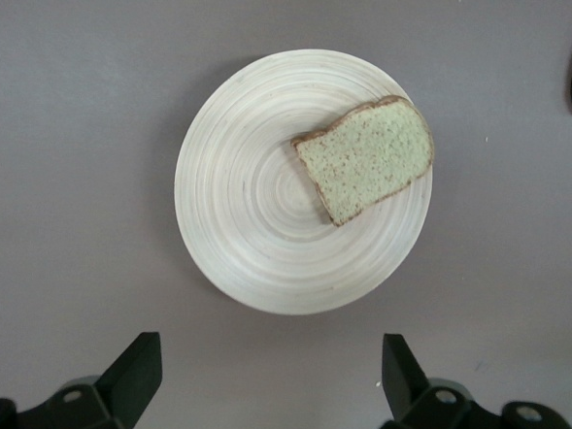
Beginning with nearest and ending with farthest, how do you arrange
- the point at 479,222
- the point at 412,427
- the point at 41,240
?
the point at 412,427
the point at 41,240
the point at 479,222

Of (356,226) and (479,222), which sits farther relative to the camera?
(479,222)

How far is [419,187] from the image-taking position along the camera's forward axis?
45.6 cm

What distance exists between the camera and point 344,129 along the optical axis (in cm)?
41.7

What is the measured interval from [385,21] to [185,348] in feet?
1.541

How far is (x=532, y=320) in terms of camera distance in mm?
621

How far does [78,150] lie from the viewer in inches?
15.48

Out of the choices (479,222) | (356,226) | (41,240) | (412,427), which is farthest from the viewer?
(479,222)

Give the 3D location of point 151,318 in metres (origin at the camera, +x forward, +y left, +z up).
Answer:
(0.460, 0.163, -0.127)

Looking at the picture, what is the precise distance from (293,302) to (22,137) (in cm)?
34.1

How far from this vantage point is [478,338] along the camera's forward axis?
60.2 centimetres

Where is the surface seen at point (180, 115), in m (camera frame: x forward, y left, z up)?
(0.411, 0.115, 0.108)

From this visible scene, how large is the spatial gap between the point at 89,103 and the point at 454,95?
433 millimetres

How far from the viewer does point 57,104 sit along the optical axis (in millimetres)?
378

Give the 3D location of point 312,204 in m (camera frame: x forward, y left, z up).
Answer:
(0.464, -0.033, 0.013)

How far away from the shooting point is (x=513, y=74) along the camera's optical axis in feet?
1.622

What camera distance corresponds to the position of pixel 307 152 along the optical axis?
0.424 m

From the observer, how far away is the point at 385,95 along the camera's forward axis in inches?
16.47

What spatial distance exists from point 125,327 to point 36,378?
4.47 inches

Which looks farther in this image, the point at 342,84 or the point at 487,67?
the point at 487,67

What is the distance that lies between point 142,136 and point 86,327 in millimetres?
233

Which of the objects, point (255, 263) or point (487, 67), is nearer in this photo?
point (255, 263)

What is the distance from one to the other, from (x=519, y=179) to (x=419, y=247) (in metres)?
0.182
